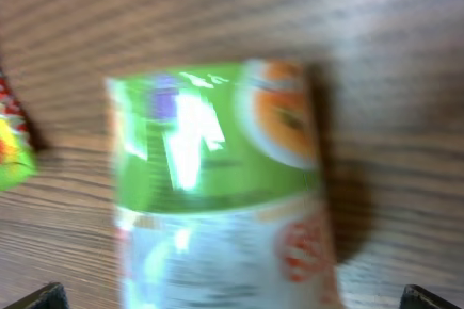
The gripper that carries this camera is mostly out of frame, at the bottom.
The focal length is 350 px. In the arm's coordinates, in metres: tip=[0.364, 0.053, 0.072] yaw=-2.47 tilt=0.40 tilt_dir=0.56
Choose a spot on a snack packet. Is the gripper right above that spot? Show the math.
Snack packet: pixel (233, 305)
Spot straight below the gripper: (246, 277)
Error right in the image ≈ -0.003 m
Error up in the image ≈ -0.008 m
Image right, in the arm's axes = (cos(yaw), sin(yaw)) = (cos(-2.47), sin(-2.47)) = (-0.783, -0.622)
Image up, in the arm's axes = (-sin(yaw), cos(yaw)) = (0.622, -0.783)
Move = error right × image right + error up × image up = -0.003 × (-0.783, -0.622) + (-0.008) × (0.622, -0.783) = (-0.003, 0.008) m
New position = tip + move = (0.364, 0.053) + (-0.003, 0.008) = (0.361, 0.061) m
Length of the move = √((-0.003)² + 0.008²) = 0.009 m
Lined up (within 0.02 m)? 0.009 < 0.02, so yes
